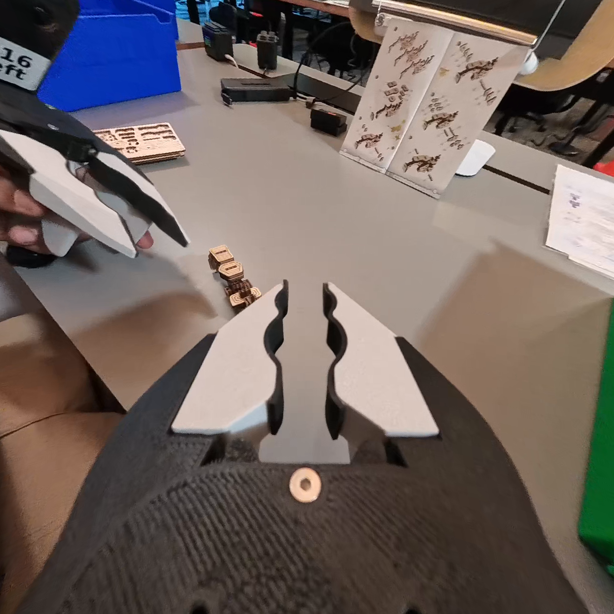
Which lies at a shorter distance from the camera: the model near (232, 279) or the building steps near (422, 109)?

The model

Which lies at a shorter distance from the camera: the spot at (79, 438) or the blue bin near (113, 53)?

The spot at (79, 438)

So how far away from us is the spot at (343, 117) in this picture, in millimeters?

451 mm

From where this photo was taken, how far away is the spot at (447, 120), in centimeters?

33.7 cm

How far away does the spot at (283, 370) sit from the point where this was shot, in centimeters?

20.4 cm

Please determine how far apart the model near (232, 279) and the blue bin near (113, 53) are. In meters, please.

0.491 m

